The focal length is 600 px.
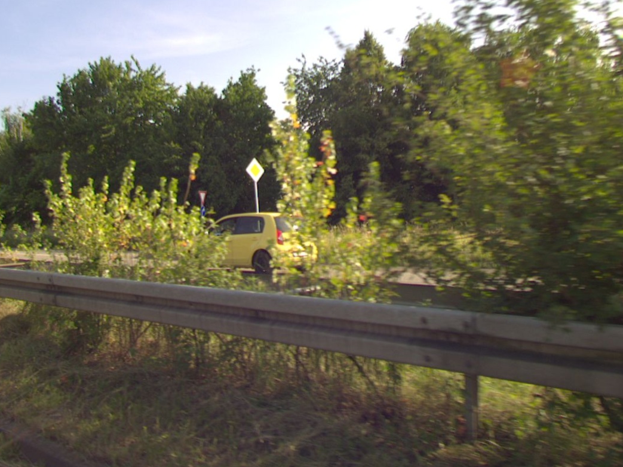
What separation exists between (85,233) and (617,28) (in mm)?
4622

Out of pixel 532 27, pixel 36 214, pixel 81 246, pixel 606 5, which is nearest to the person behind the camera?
pixel 606 5

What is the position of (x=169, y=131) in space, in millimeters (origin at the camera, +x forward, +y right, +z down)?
(38814, -9435, -6614)

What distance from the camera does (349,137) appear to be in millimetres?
37134

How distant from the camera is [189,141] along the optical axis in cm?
3809

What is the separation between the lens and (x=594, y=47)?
252cm

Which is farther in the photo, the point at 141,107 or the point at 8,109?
the point at 8,109

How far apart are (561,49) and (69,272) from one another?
532cm

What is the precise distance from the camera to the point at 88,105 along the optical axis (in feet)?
138

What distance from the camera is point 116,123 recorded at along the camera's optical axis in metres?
40.6

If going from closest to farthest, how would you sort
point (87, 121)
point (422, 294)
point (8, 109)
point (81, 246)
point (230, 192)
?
1. point (422, 294)
2. point (81, 246)
3. point (230, 192)
4. point (87, 121)
5. point (8, 109)

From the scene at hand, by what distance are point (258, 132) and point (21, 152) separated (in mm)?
20674

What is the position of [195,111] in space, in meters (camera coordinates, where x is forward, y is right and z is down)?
(37.40, -7.44, -7.55)

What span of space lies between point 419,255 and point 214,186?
110 feet

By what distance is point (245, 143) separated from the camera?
1513 inches

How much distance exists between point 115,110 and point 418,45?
1580 inches

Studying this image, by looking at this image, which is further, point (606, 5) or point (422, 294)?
point (422, 294)

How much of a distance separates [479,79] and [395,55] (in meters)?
0.81

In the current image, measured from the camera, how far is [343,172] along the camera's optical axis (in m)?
37.6

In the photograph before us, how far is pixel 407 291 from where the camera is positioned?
3.56m

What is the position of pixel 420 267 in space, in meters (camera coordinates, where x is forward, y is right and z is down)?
(3.36, 0.60, 0.18)

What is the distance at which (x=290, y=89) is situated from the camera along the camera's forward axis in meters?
3.66

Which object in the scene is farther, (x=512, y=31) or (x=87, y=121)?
(x=87, y=121)
